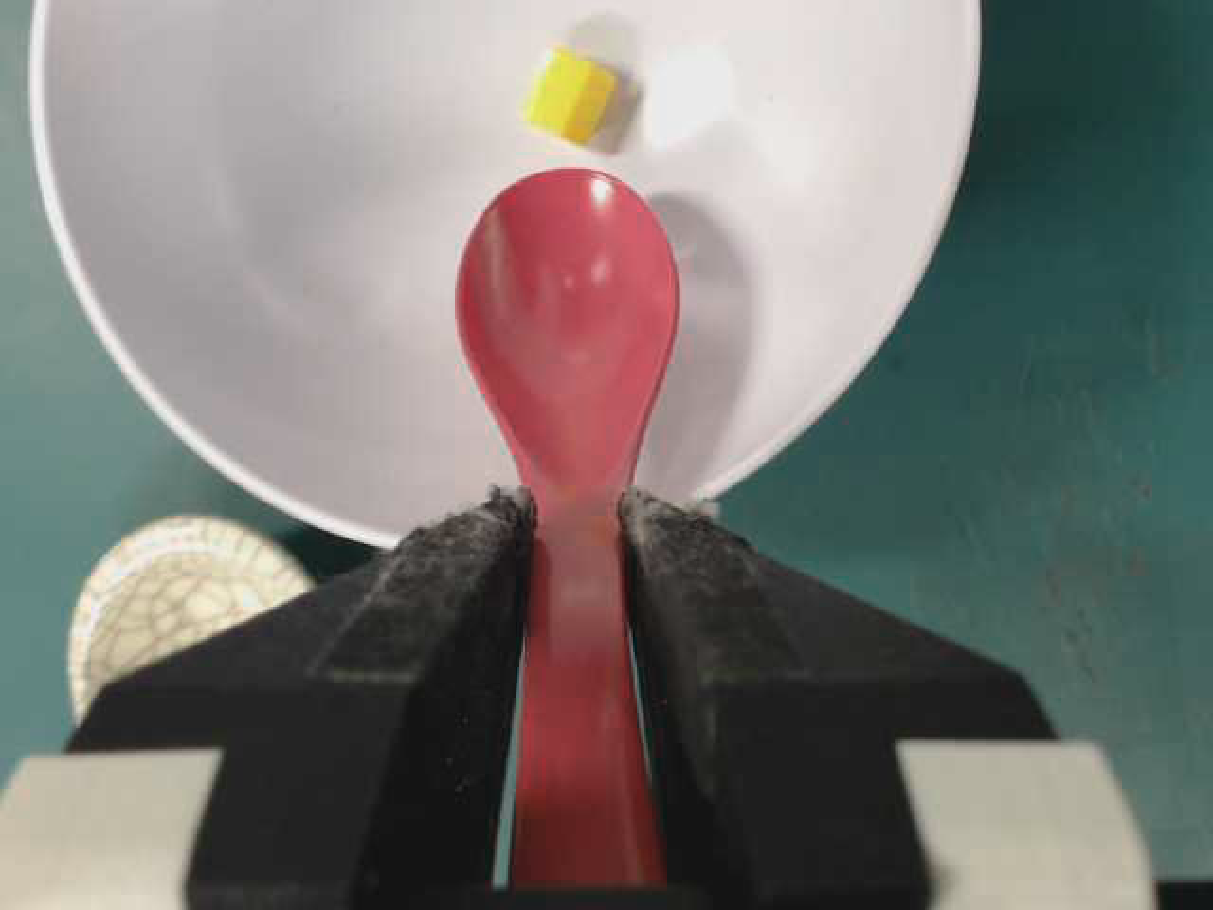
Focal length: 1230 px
Estimate the block located at (571, 95)'s real width, not how big it looks in the image.
Answer:
13 mm.
Which of the block located at (571, 95) and the spoon located at (569, 342) is at the greater distance from the camera?
Answer:
The block.
